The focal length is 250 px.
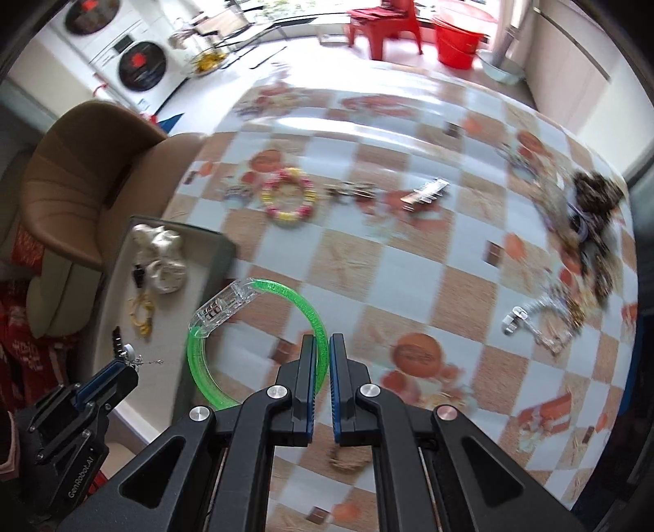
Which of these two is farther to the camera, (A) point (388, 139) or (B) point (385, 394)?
(A) point (388, 139)

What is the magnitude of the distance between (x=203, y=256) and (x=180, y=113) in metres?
1.879

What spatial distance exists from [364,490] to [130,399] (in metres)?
0.355

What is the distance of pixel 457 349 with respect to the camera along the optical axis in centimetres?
21.5

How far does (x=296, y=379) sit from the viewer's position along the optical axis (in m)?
0.085

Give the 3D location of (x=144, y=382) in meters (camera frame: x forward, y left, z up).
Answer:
(0.274, 0.251, -0.147)

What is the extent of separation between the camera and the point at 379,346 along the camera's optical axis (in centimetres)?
23.3

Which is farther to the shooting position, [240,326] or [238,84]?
[238,84]

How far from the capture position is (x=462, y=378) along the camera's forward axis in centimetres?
20.7

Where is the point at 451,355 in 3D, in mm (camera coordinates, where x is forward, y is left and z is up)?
(215, -128, -74)

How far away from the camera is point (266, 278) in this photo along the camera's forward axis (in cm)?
27.4

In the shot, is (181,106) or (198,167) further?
(181,106)

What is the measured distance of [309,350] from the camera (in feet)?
0.347

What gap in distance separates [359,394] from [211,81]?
229.9 centimetres

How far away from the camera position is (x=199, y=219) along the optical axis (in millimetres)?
317

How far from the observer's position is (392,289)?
242mm

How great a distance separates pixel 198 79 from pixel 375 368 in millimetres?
2508

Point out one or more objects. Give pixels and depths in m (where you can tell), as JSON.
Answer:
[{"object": "clear chain keyring", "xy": [539, 321]}, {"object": "silver comb clip", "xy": [427, 192], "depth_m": 0.256}, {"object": "green plastic bracelet", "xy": [261, 327]}, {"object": "pink-yellow bead bracelet", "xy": [290, 197]}, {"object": "metal bunny clip", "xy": [349, 189], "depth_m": 0.278}]
